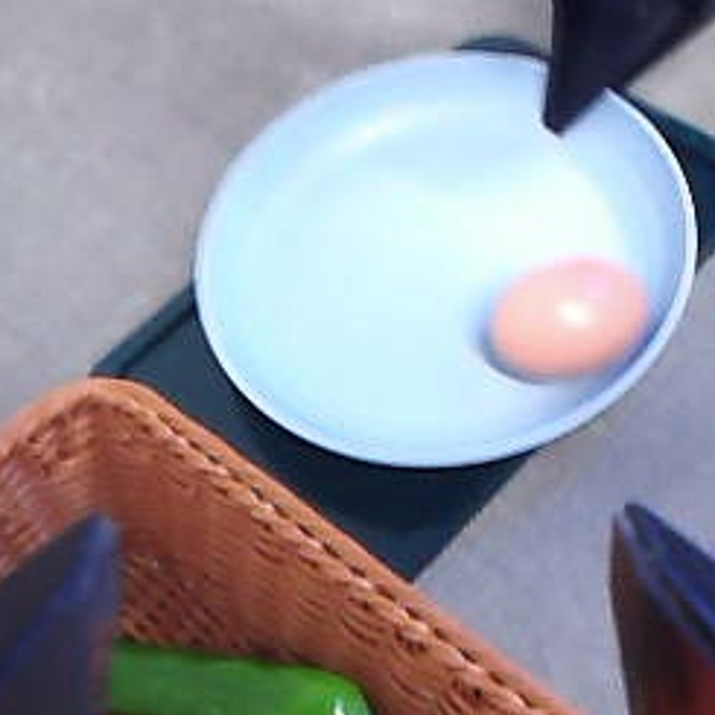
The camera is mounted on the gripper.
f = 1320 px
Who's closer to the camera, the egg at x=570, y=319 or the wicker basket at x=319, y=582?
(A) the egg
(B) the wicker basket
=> (B)
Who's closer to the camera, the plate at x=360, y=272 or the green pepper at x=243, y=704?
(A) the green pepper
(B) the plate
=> (A)
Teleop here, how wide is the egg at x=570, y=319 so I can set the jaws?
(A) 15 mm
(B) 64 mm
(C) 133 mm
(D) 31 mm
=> (B)
